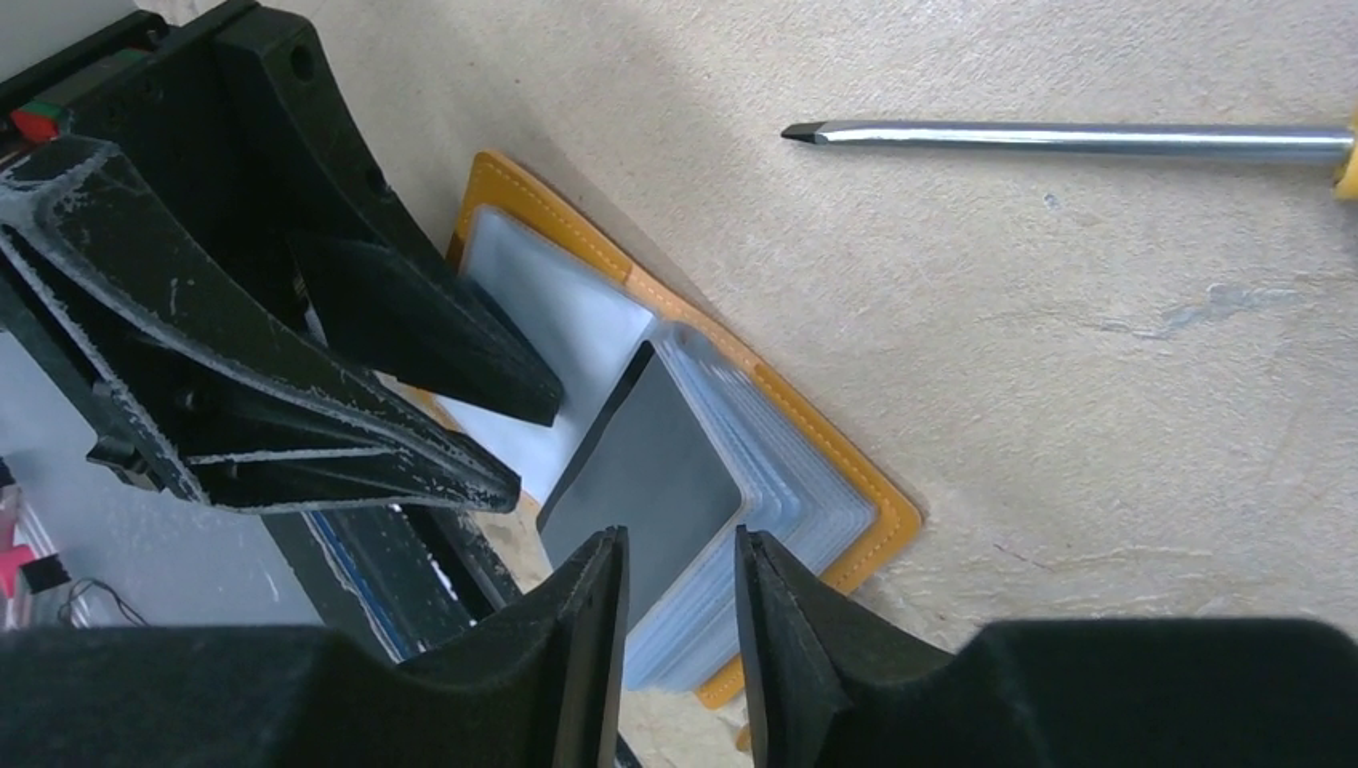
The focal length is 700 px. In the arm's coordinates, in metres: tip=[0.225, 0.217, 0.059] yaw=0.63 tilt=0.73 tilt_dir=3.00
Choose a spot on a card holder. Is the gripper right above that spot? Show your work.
Card holder: pixel (727, 376)
Where the gripper would land: (725, 484)
Gap right in the picture ≈ -0.014 m
Gap up in the picture ≈ 0.019 m
Picture right, in the arm's axes = (cos(yaw), sin(yaw)) = (cos(0.63), sin(0.63)) = (0.808, 0.589)
Picture up, in the arm's axes = (-sin(yaw), cos(yaw)) = (-0.589, 0.808)
Move = gap right × picture right + gap up × picture up = -0.014 × (0.808, 0.589) + 0.019 × (-0.589, 0.808) = (-0.023, 0.007) m
New position = tip + move = (0.225, 0.217) + (-0.023, 0.007) = (0.202, 0.224) m
Distance to move = √((-0.023)² + 0.007²) = 0.024 m
Lined up (within 0.02 m)? 0.024 ≥ 0.02, so no
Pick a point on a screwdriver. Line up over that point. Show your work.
Screwdriver: pixel (1304, 144)
Where the gripper would land: (725, 484)
Gap right in the picture ≈ 0.091 m
Gap up in the picture ≈ 0.074 m
Picture right, in the arm's axes = (cos(yaw), sin(yaw)) = (cos(0.63), sin(0.63)) = (0.808, 0.589)
Picture up, in the arm's axes = (-sin(yaw), cos(yaw)) = (-0.589, 0.808)
Move = gap right × picture right + gap up × picture up = 0.091 × (0.808, 0.589) + 0.074 × (-0.589, 0.808) = (0.030, 0.113) m
New position = tip + move = (0.225, 0.217) + (0.030, 0.113) = (0.255, 0.330) m
Distance to move = √(0.030² + 0.113²) = 0.117 m
Already lined up (within 0.02 m)? 0.117 ≥ 0.02, so no
